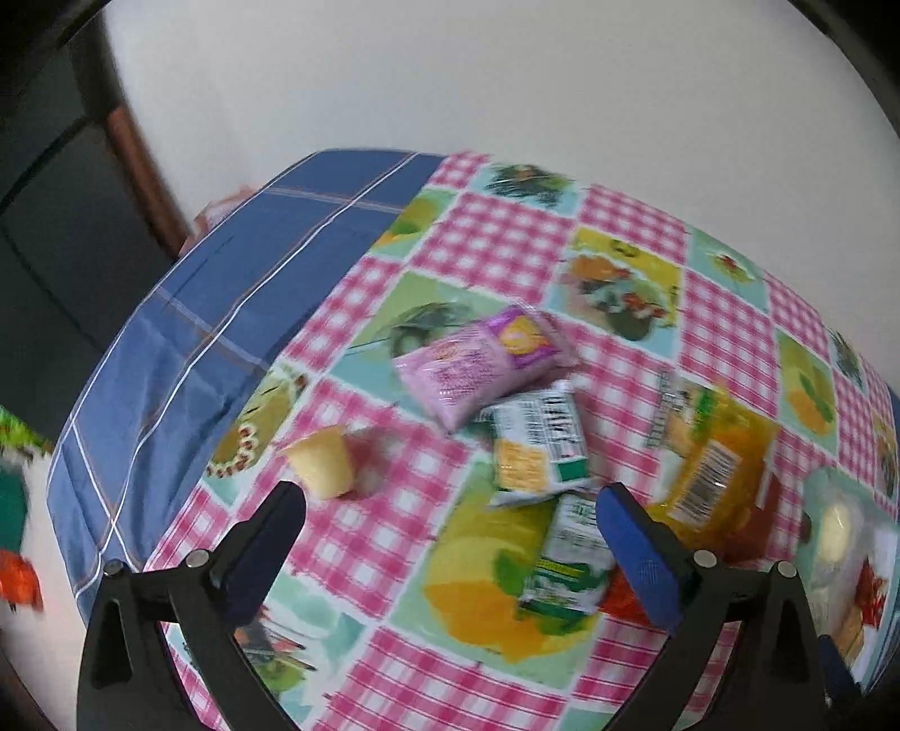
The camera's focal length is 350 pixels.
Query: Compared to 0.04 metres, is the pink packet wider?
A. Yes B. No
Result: A
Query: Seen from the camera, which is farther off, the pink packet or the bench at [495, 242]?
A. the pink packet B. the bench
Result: B
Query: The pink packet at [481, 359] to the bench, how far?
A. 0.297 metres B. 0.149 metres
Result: B
